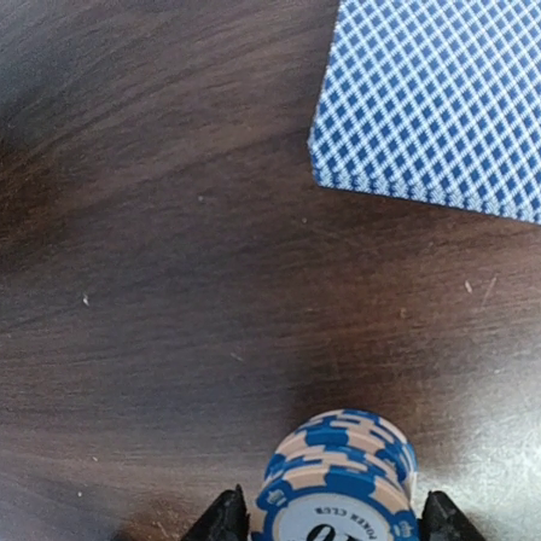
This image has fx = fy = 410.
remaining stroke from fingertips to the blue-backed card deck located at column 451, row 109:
3.0 cm.
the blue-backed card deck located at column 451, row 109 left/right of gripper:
Right.
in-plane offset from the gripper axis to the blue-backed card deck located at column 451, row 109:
Right by 2.6 cm, up by 9.2 cm.
